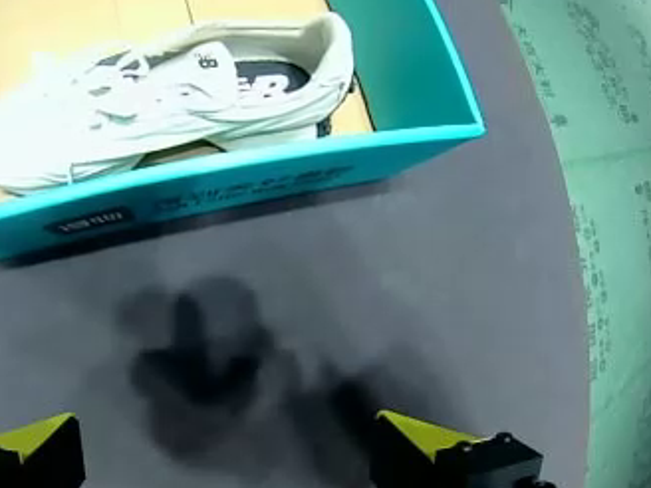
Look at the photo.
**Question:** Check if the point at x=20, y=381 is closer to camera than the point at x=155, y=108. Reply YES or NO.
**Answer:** NO

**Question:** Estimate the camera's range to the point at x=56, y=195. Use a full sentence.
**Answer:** The point at x=56, y=195 is at a depth of 17.1 cm.

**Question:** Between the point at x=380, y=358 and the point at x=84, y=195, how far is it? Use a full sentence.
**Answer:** The estimated distance from the point at x=380, y=358 to the point at x=84, y=195 is 28.7 cm.

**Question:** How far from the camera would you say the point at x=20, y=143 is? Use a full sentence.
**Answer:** The z-distance from the camera to the point at x=20, y=143 is 22.2 cm.

